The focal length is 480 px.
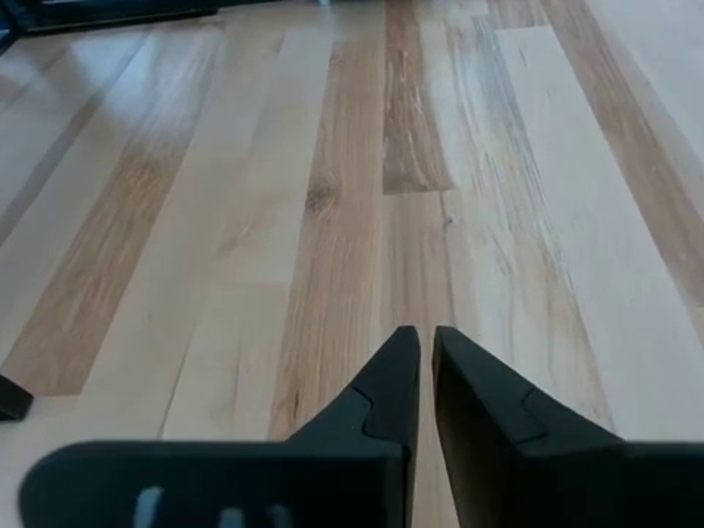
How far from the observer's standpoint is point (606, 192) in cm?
24.7

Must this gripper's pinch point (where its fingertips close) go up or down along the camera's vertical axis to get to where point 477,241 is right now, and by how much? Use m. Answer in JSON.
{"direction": "up", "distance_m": 0.031}

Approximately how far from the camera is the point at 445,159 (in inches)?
11.19

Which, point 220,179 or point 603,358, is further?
point 220,179

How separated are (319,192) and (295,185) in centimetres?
1.7

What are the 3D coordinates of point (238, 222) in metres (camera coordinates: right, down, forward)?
(-0.065, -0.024, 0.275)

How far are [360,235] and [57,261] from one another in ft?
0.566

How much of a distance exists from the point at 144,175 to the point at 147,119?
0.071m

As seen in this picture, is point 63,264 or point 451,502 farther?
point 63,264

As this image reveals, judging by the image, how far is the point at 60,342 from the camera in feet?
0.776

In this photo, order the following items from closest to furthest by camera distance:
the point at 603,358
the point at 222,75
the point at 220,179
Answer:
the point at 603,358, the point at 220,179, the point at 222,75

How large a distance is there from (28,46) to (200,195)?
0.359 meters

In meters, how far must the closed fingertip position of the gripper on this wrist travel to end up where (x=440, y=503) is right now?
0.087

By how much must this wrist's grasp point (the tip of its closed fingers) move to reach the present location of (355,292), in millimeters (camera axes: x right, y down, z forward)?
(-14, -6, 121)

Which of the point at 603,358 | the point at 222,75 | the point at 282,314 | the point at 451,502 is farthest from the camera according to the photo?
the point at 222,75

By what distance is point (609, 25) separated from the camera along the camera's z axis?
0.360 meters

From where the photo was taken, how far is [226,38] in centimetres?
44.1

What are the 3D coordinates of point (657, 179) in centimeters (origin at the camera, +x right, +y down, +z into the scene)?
(16.6, -4.6, 24.8)

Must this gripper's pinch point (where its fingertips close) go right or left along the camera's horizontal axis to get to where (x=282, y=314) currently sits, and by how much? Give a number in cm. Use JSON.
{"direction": "left", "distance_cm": 4.9}

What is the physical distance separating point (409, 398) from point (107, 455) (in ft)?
0.145

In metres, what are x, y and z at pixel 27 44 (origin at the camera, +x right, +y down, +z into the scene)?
(-0.332, -0.225, 0.500)

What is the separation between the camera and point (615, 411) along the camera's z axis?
17.4cm

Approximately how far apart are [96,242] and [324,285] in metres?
0.144

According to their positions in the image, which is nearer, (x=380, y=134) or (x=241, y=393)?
(x=241, y=393)

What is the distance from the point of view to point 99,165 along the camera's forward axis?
333 mm

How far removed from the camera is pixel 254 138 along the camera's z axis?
32.7 cm

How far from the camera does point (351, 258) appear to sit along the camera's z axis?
9.61 inches
